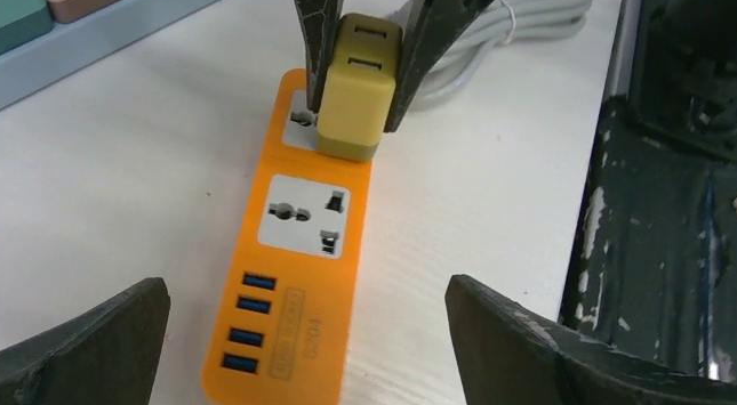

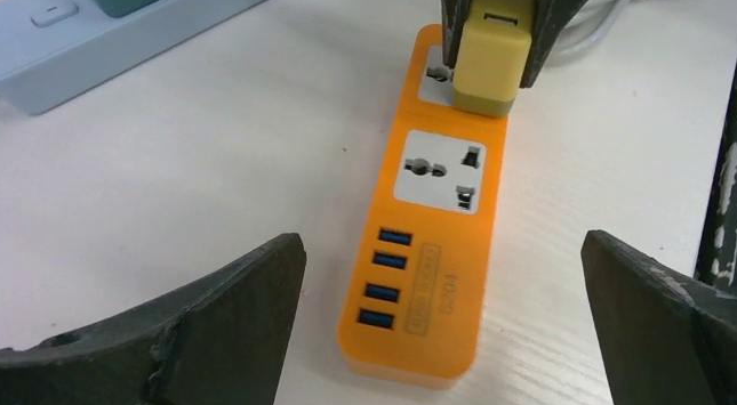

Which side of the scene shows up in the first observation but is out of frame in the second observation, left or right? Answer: Right.
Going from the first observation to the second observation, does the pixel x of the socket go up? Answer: Yes.
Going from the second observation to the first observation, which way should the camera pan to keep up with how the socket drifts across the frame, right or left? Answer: Left.
